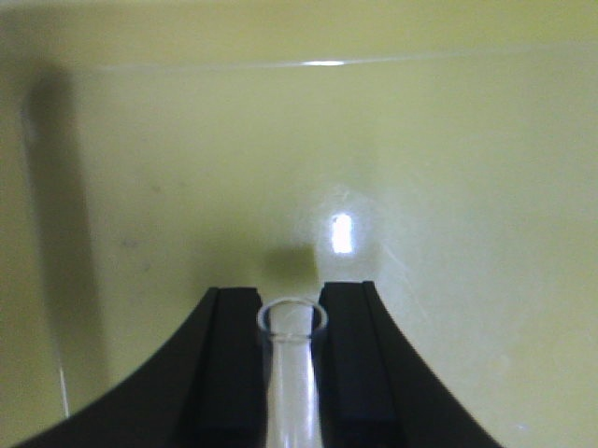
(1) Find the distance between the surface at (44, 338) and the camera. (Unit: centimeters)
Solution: Around 13.5 cm.
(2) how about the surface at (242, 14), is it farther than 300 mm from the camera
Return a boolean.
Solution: false
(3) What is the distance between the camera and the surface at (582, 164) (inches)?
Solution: 6.5 in or so.
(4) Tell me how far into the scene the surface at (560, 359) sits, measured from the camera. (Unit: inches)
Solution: Depth: 6.7 in.
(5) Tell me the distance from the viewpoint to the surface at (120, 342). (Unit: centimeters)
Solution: Approximately 14.6 cm.
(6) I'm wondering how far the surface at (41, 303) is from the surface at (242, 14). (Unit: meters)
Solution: Estimated: 0.100 m.
